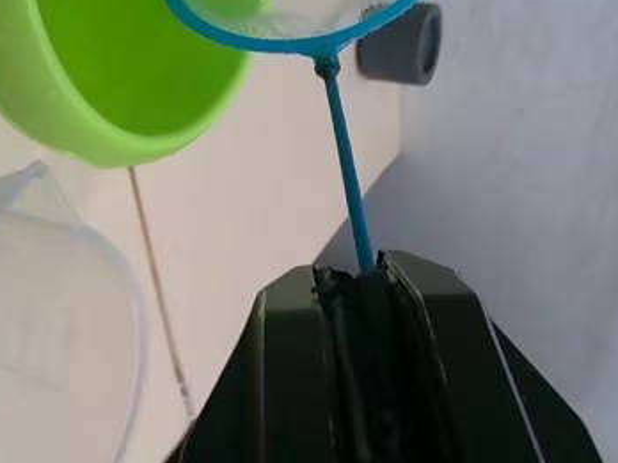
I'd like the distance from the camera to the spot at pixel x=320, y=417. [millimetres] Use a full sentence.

The camera sees the spot at pixel x=320, y=417 at a depth of 60 mm.

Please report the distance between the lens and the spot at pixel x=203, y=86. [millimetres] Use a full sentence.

Seen from the camera, the spot at pixel x=203, y=86 lies at a depth of 201 mm.

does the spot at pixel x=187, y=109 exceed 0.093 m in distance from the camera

yes

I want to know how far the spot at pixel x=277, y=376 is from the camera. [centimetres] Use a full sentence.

Looking through the camera, the spot at pixel x=277, y=376 is about 6.4 cm away.

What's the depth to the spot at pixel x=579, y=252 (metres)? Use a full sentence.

Along the camera's viewing axis, the spot at pixel x=579, y=252 is 0.713 m out.

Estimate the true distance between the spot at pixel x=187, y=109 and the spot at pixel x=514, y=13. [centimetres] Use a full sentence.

The vector from the spot at pixel x=187, y=109 to the spot at pixel x=514, y=13 has a length of 48.8 cm.

